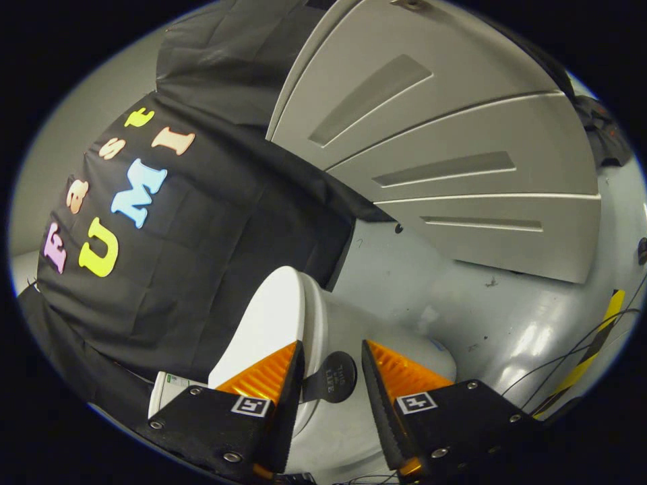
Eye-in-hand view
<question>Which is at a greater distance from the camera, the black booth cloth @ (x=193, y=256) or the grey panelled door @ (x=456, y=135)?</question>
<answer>The black booth cloth is more distant.</answer>
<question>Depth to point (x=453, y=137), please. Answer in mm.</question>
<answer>About 137 mm.</answer>
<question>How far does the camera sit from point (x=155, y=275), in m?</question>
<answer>The camera is 0.832 m from point (x=155, y=275).</answer>
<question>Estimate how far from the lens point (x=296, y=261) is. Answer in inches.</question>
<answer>About 45.2 in from the camera.</answer>
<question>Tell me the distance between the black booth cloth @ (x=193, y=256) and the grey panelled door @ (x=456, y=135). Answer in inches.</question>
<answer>Close to 43.1 in.</answer>
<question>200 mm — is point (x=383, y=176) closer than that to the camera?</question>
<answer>no</answer>
